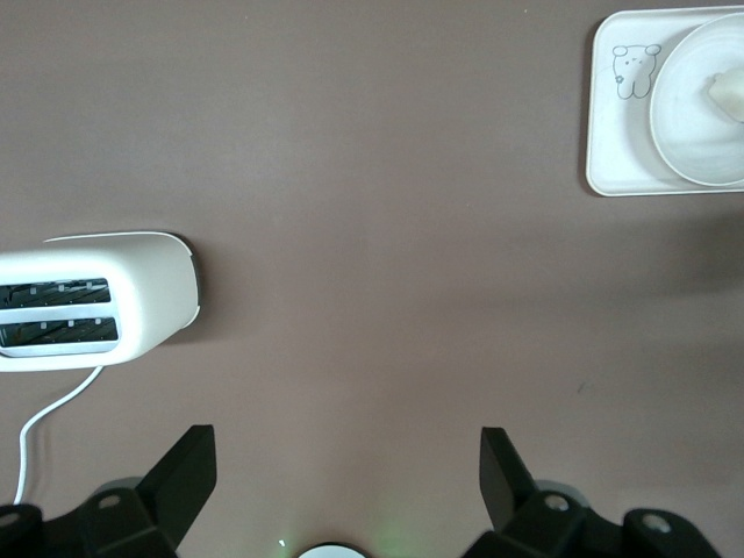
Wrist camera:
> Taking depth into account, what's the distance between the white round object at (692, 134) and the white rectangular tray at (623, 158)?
about 9.2 cm
